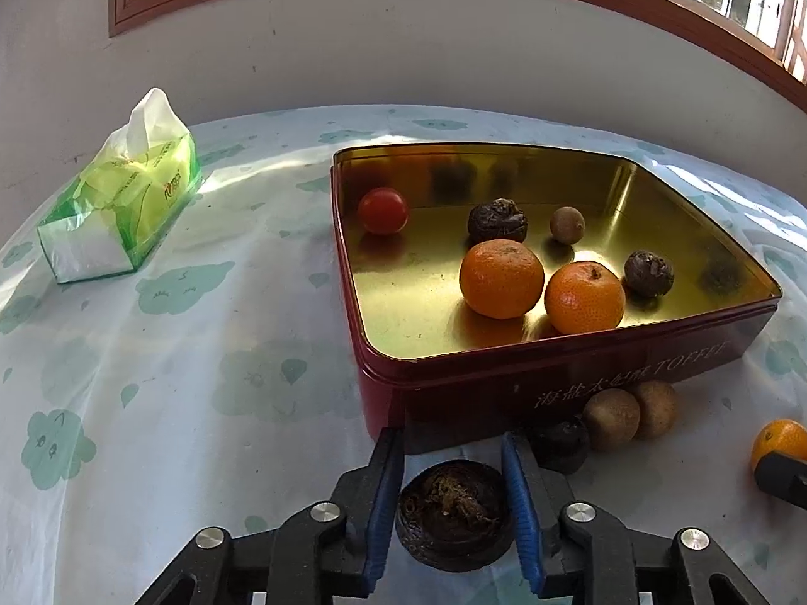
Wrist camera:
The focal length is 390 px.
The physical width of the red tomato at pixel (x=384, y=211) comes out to 2.9 centimeters.
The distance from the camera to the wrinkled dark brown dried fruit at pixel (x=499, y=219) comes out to 22.2 centimeters.
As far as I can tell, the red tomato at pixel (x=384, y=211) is 21.8 centimeters from the camera.
